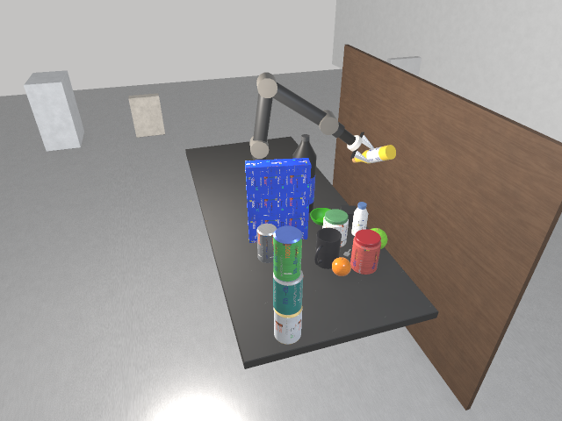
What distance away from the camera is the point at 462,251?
1455 mm

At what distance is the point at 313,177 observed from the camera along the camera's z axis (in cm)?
152.3

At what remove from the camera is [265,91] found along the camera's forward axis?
1.520 m

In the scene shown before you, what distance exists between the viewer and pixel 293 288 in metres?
0.961

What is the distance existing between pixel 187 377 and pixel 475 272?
47.93 inches

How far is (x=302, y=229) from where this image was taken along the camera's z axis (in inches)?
56.19

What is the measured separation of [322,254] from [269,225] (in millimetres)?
197

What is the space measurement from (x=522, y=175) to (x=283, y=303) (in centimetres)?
77.9

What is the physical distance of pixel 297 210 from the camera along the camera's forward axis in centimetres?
137.9

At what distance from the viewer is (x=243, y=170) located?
1.894 m

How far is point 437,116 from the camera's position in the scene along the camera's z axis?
1.464m

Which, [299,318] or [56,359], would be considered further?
[56,359]

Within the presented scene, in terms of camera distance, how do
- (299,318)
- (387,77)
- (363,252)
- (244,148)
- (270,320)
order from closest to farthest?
(299,318)
(270,320)
(363,252)
(387,77)
(244,148)

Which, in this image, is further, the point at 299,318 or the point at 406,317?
the point at 406,317

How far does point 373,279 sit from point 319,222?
31.1 centimetres

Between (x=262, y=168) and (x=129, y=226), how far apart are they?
1.639m

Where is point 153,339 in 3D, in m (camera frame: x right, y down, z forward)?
(-0.591, 0.599, 1.867)

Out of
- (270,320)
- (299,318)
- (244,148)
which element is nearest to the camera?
(299,318)

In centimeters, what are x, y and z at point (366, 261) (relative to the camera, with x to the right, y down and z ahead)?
(26.8, 16.1, 126.4)

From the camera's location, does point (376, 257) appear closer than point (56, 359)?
Yes

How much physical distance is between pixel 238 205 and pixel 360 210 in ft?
1.656

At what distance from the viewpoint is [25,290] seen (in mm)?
2127

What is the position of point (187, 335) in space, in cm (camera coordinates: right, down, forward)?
(-43.8, 58.6, 188.8)
